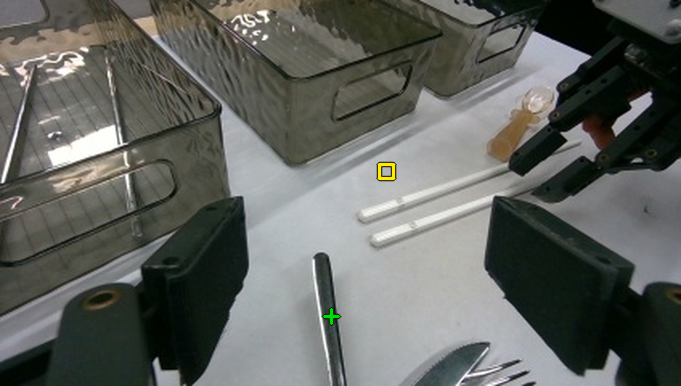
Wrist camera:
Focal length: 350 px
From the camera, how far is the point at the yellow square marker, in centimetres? 28.0 cm.
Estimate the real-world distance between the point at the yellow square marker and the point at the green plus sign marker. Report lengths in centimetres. 13.6 cm.
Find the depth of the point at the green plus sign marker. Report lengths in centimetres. 17.9 cm.
